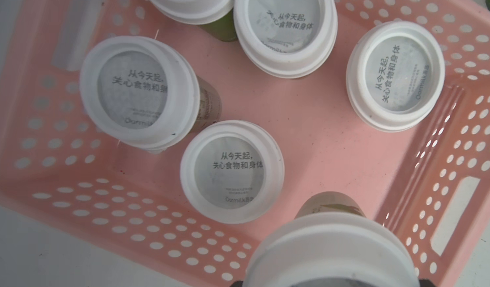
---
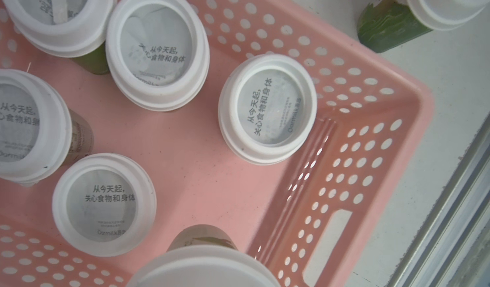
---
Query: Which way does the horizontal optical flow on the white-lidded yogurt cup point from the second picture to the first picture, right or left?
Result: right
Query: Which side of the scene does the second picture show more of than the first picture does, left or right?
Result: right
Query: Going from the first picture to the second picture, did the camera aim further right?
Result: yes
